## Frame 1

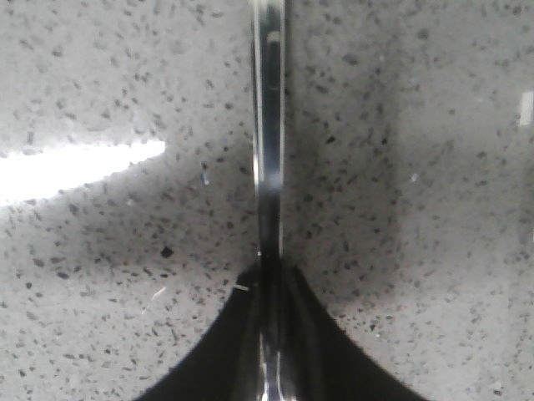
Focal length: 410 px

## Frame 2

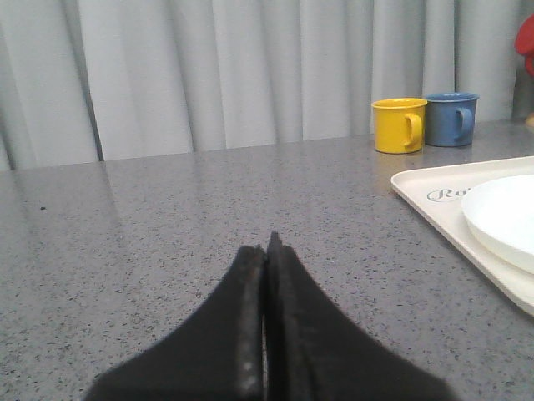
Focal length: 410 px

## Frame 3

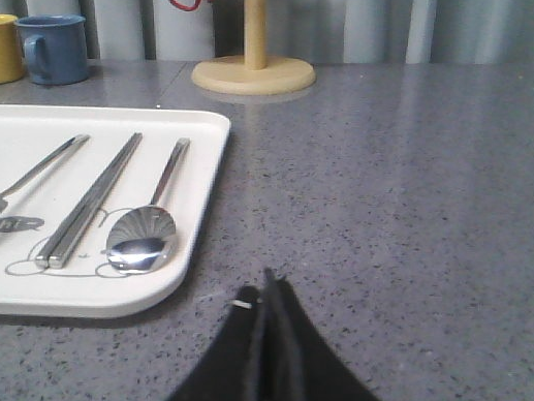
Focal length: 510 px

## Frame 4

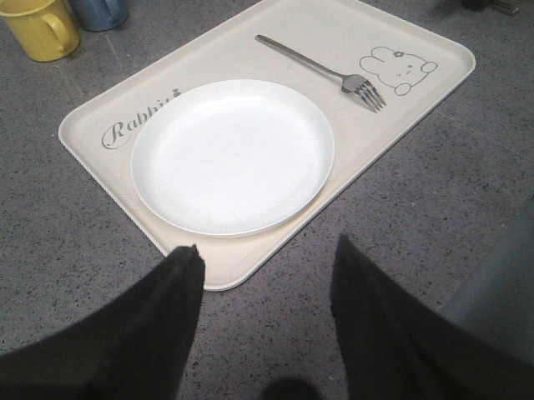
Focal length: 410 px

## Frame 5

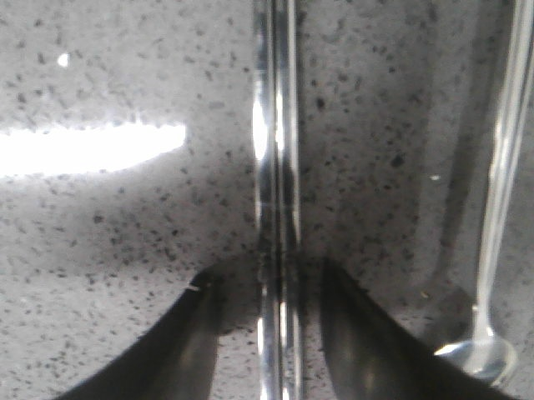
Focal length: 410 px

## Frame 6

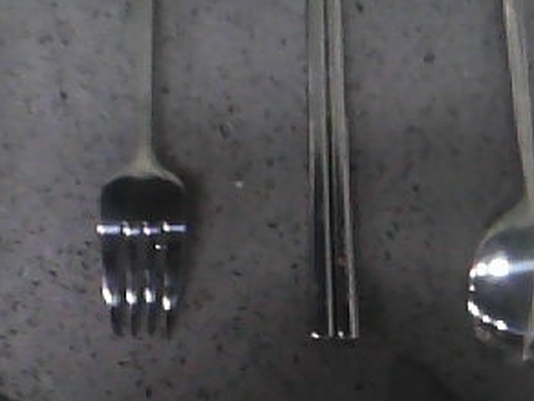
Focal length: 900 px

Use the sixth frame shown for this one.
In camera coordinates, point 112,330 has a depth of 0.254 metres.
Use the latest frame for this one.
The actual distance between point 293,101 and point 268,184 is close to 0.027 metres.
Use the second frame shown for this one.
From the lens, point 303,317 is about 0.079 metres away.
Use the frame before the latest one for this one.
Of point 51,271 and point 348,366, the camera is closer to point 348,366.
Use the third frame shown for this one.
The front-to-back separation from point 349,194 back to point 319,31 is 0.340 metres.
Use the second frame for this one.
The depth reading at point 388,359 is 0.066 metres.
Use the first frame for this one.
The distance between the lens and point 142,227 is 0.115 metres.
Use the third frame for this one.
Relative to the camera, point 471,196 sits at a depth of 0.345 metres.
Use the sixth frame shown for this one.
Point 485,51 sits 0.289 metres from the camera.
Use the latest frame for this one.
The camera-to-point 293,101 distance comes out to 0.277 metres.
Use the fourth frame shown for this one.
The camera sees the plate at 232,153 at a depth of 0.388 metres.
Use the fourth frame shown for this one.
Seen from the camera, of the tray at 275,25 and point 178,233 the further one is the tray at 275,25.
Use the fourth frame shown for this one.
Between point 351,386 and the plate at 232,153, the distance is 0.302 metres.
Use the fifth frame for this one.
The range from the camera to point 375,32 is 0.101 metres.
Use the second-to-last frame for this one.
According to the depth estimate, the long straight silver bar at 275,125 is 0.107 metres from the camera.
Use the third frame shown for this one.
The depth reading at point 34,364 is 0.212 metres.
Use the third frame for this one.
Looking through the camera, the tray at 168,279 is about 0.240 metres away.
